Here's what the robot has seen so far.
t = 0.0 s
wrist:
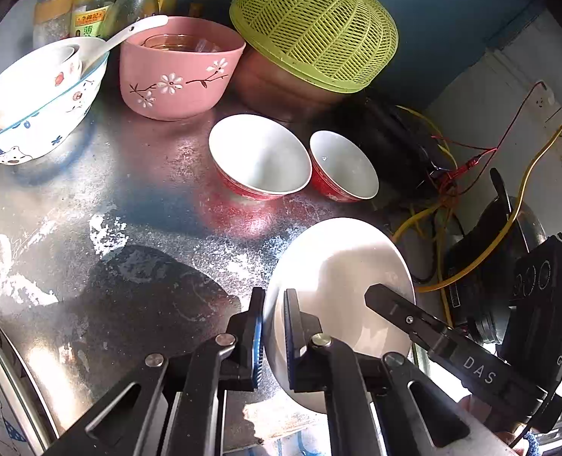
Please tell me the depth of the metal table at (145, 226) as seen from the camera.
The metal table at (145, 226) appears at a camera distance of 18.8 centimeters.
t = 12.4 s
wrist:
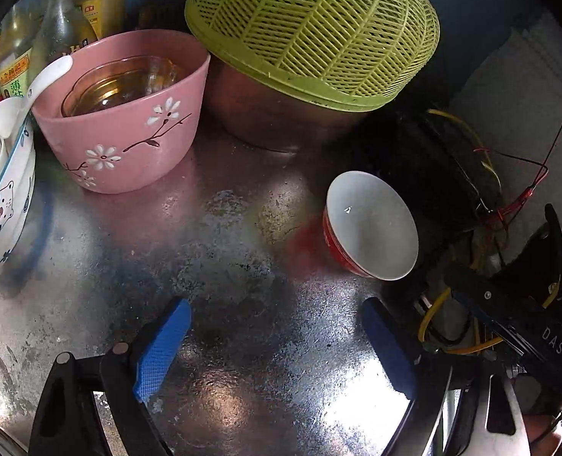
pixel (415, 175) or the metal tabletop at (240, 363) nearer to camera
Between the metal tabletop at (240, 363) and pixel (415, 175), the nearer to the camera turns out to be the metal tabletop at (240, 363).
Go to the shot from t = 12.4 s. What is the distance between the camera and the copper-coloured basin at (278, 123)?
The copper-coloured basin at (278, 123) has a depth from the camera of 20.3 centimeters.
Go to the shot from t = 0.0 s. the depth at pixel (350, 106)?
Looking through the camera, pixel (350, 106) is about 33.6 centimeters away.
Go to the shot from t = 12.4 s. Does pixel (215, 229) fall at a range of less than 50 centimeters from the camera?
Yep
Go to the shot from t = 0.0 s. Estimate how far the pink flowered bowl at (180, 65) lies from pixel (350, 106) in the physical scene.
The distance from pixel (350, 106) to the pink flowered bowl at (180, 65) is 27.2 centimeters.
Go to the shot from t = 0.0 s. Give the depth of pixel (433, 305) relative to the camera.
Pixel (433, 305) sits 30.3 centimeters from the camera.
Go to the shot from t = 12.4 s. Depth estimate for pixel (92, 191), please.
Looking through the camera, pixel (92, 191) is about 15.4 centimeters away.
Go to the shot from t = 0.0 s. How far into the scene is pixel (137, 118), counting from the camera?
The camera is separated from pixel (137, 118) by 23.2 centimeters.
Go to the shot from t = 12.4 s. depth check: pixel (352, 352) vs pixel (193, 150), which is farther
Looking at pixel (352, 352) and pixel (193, 150), the one further back is pixel (193, 150).
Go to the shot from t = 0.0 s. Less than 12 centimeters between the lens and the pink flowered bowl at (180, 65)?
Nope
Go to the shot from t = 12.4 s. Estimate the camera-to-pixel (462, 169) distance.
The range from the camera to pixel (462, 169) is 19.6 centimeters.
